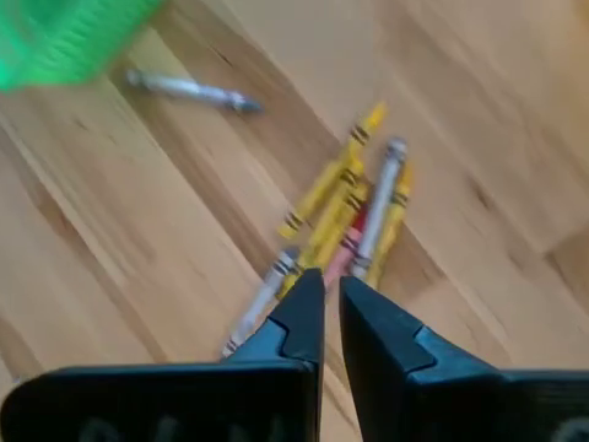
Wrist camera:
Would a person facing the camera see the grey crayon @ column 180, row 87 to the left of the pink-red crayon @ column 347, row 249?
No.
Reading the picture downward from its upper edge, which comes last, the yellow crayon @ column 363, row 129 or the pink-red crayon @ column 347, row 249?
The pink-red crayon.
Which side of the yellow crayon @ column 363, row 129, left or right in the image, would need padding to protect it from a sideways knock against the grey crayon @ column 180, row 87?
Left.
